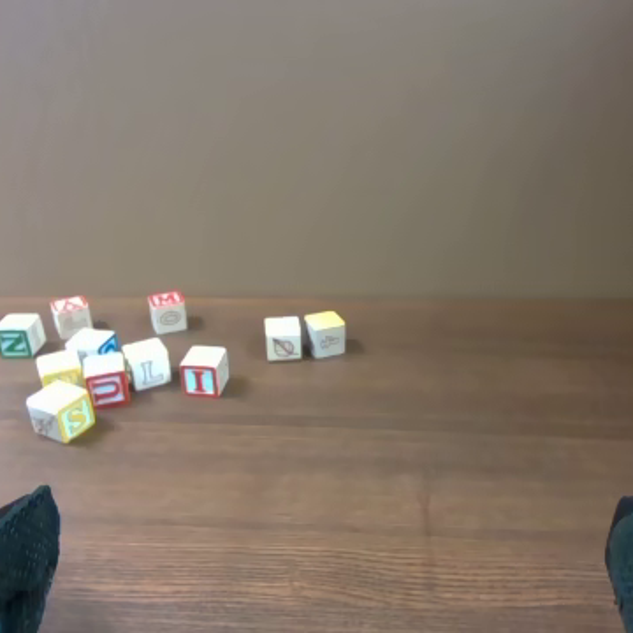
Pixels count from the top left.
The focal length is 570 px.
<question>Compared with the right side of the image, does the left side show less or more of the plain-faced cube at <67, 308>?</question>
<answer>more</answer>
<question>Which side of the lettered cube at <60, 407> would you tap to send it toward the middle of the picture, left or right?</question>
<answer>left</answer>
<question>Turning the picture 90 degrees clockwise into portrait, which half would hold the plain-faced cube at <67, 308>, the top or bottom?</question>
<answer>top</answer>
<question>Would you be wrong to say the lettered cube at <60, 407> is in neither the centre nor the left of the picture?</question>
<answer>yes</answer>
